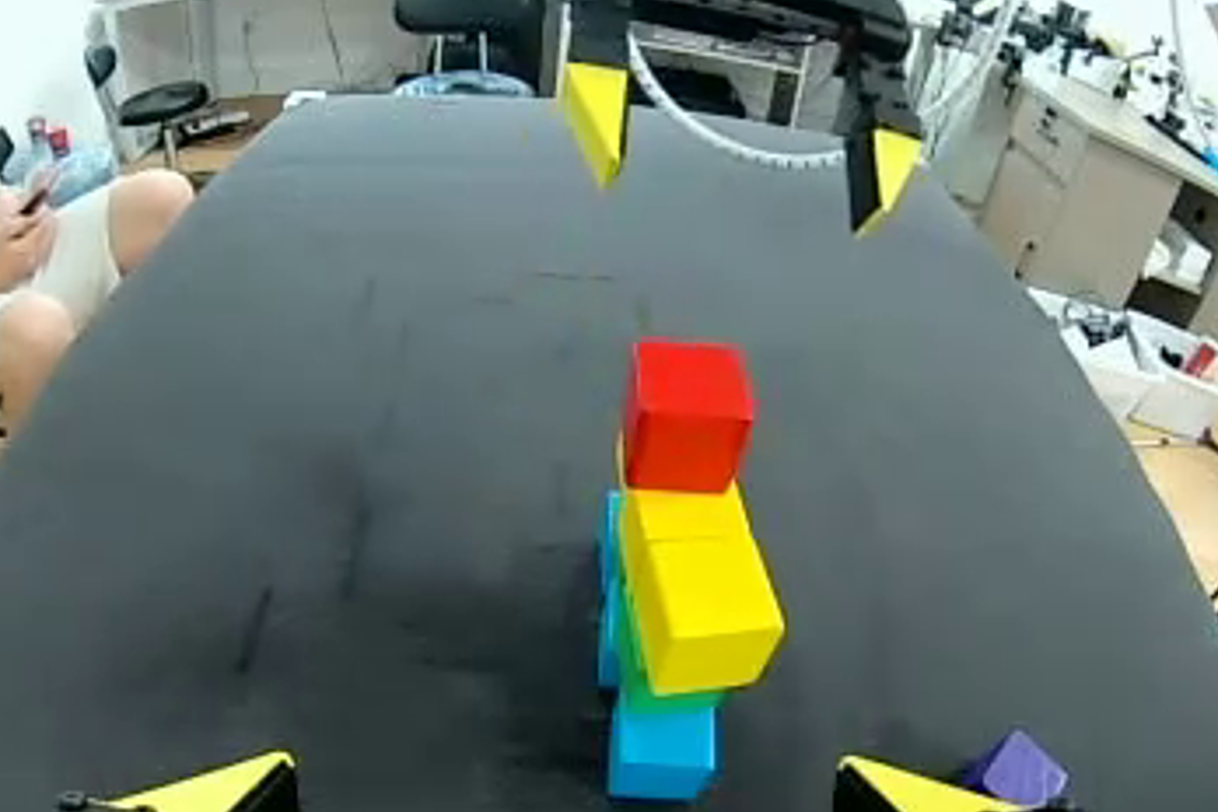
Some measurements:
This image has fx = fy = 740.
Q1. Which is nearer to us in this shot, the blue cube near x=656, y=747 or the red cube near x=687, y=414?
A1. Of the blue cube near x=656, y=747 and the red cube near x=687, y=414, the camera is closer to the red cube.

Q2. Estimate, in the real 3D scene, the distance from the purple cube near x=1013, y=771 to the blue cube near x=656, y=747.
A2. Measured in 3D, the distance from the purple cube near x=1013, y=771 to the blue cube near x=656, y=747 is 130 mm.

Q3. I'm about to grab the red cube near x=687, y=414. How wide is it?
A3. Measured across, the red cube near x=687, y=414 comes to 33 mm.

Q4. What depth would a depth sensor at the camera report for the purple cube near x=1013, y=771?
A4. In camera coordinates, the purple cube near x=1013, y=771 has a depth of 210 mm.

